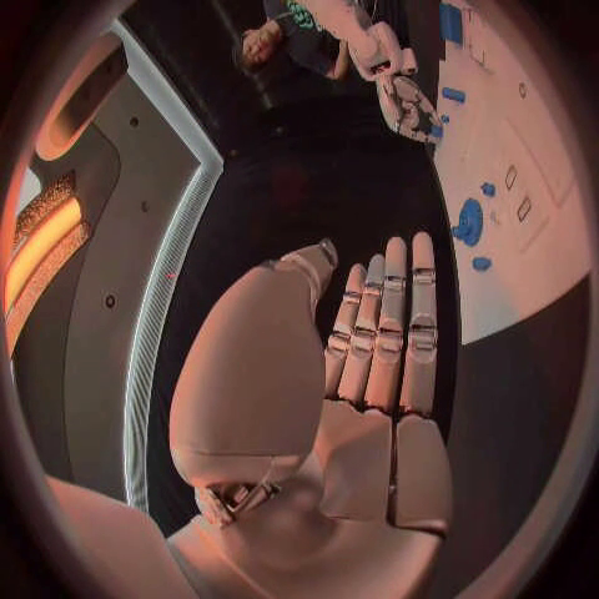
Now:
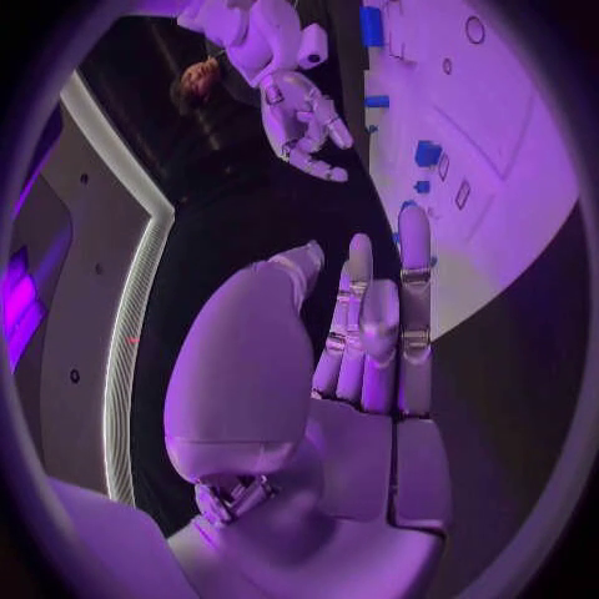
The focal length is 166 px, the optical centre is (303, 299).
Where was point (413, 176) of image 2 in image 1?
[482, 176]
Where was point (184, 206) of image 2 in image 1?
[233, 159]
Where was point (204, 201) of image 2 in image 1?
[253, 157]
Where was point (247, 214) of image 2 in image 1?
[298, 175]
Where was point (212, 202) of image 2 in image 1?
[262, 159]
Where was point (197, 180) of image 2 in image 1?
[248, 135]
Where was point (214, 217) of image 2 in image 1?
[263, 174]
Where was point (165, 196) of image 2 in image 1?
[215, 147]
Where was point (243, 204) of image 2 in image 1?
[295, 165]
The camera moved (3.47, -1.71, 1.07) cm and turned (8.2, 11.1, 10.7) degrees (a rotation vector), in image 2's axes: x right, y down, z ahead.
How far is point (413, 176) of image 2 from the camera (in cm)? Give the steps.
Same point in image 1: (482, 176)
Lens distortion: too large to triangulate
Estimated depth ≈ 18.1 cm
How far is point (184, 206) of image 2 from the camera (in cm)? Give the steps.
Same point in image 1: (233, 159)
Lens distortion: too large to triangulate
Estimated depth ≈ 142.7 cm
